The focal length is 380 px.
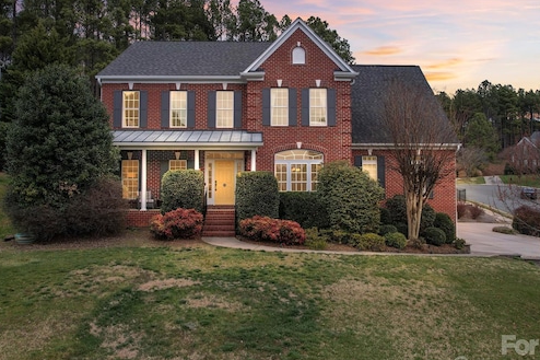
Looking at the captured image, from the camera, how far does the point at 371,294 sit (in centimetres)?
974

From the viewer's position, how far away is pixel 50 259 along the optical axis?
11.4m

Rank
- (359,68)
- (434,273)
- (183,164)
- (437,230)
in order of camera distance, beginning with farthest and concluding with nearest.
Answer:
(359,68)
(183,164)
(437,230)
(434,273)

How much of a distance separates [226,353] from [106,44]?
35.7 m

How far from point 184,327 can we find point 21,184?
9.85 metres

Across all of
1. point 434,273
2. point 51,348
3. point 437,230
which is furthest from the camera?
point 437,230

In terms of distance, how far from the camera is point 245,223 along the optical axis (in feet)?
49.6

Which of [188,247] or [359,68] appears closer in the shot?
[188,247]

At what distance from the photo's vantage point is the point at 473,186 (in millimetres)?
45822

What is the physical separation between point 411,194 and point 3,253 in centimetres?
1505

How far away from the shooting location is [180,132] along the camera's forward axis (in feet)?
63.3

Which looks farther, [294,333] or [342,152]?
[342,152]

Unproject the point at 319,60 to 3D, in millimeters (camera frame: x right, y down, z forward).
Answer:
(2464, -5920, 18779)

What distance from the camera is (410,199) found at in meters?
16.2

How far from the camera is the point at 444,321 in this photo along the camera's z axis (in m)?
8.70

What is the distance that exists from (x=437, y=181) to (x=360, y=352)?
1122cm

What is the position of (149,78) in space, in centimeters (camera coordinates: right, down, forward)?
(-633, -534, 1975)

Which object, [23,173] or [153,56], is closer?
[23,173]

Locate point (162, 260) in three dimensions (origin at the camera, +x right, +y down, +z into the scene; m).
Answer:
(-3.24, 2.42, 11.55)

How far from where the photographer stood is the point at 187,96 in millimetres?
19974

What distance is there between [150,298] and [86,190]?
7.13 m

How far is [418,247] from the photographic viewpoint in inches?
603

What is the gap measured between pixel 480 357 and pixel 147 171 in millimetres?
16137
